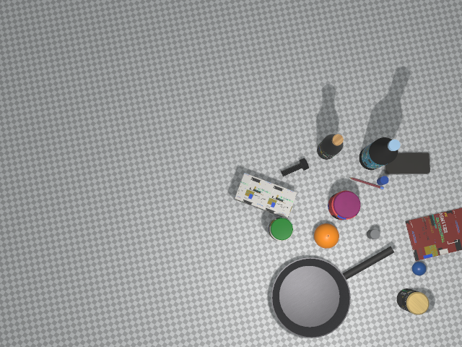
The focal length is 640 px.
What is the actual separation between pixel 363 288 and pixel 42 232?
3.324ft

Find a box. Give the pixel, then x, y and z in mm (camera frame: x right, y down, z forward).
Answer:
[266,196], at (107, 69, 1951)

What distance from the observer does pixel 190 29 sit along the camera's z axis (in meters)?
2.063

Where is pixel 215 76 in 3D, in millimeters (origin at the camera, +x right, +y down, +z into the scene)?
(-50, -308, 2047)

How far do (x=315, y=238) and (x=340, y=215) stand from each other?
11.2 cm

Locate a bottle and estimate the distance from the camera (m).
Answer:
[330,146], 1.851 m

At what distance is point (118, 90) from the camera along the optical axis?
204.5 cm

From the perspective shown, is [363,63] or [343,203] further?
[363,63]

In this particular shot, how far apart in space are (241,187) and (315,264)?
0.331 m

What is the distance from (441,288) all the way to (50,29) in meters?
1.482

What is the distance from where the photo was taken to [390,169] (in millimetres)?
2008

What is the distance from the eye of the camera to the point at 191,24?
206.4 cm

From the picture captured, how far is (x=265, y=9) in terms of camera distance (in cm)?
206.7

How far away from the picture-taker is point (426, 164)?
200.9 centimetres

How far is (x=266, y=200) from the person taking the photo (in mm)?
1950

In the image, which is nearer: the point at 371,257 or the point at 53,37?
the point at 371,257

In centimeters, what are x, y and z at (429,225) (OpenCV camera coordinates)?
(61.5, 16.2, 198.8)

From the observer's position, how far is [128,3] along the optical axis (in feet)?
6.798
